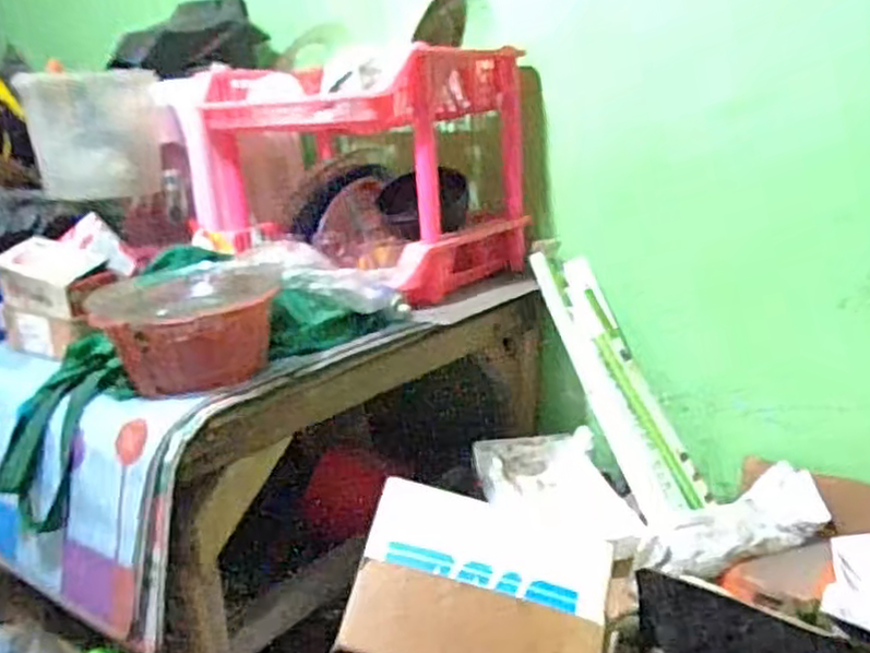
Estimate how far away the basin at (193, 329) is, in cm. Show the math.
Edges: (84, 312), (281, 284)
Physical size ≈ 22.8 cm
Size in the image = √((281 − 84)² + (312 − 284)²) = 199 px
Focal length ≈ 760 px
Depth = focal length × physical size ÷ size in the image = 760 × 22.8 ÷ 199 = 87.1 cm
